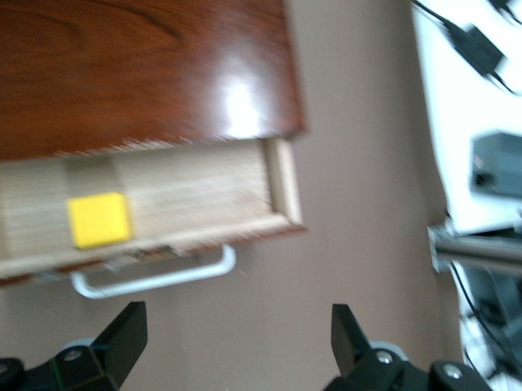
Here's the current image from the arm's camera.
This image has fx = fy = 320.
**Along the hand's own axes, what displacement gets it to the tray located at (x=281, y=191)? Measure in cm. Just the number. Count left and down and forward as positive.**
-3.5, -4.0, +22.1

**Going 20 centimetres along the direction the fingers point: short of the block still? Reply YES or NO.**
NO

**Is the block left or right of the gripper, and by how much? Measure in cm. Just the number. Count left as positive.**
+15.4

**In the end effector's frame, what's the up/down move from the current aim to the block? Measure in cm. Just the number. Count down as positive.**
-1.7

